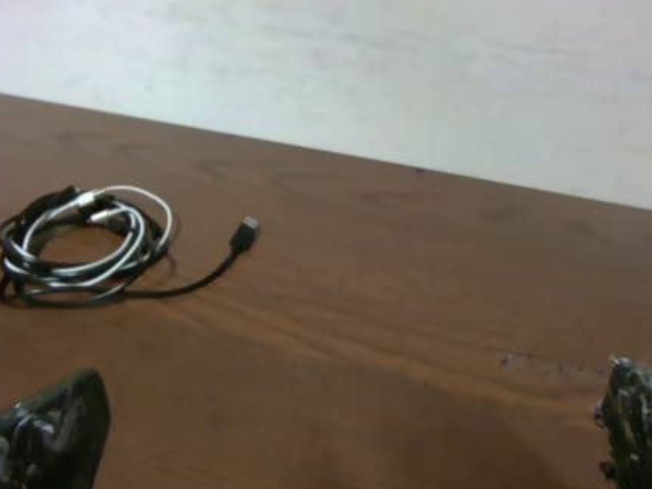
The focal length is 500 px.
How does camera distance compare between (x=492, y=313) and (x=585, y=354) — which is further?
(x=492, y=313)

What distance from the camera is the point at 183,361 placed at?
1.057 ft

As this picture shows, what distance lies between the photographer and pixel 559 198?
54.9cm

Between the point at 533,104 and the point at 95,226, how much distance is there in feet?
1.495

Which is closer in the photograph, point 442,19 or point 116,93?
point 442,19

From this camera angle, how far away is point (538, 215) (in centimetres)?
51.2

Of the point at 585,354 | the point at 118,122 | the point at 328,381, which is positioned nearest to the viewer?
the point at 328,381

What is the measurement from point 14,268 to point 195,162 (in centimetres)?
24.9

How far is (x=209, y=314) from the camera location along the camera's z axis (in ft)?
1.181

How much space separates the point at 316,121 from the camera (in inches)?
23.88

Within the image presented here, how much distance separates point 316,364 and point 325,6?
403mm

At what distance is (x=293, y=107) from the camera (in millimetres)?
609

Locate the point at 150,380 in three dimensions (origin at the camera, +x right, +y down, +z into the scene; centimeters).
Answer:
(-10.7, 8.3, 30.7)

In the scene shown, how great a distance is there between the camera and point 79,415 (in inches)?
3.40

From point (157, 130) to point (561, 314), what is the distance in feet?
1.745

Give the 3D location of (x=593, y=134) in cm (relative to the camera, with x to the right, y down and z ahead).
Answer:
(28.7, -11.8, 51.6)

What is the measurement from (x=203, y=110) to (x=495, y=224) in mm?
399

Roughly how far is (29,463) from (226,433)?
0.218 meters

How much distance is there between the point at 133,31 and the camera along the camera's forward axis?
630 millimetres

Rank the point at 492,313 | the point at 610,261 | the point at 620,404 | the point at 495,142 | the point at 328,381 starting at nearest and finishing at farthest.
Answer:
the point at 620,404
the point at 328,381
the point at 492,313
the point at 610,261
the point at 495,142

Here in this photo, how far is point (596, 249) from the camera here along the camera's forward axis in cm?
46.2

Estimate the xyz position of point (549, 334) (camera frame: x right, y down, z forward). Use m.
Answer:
(0.166, 0.067, 0.359)
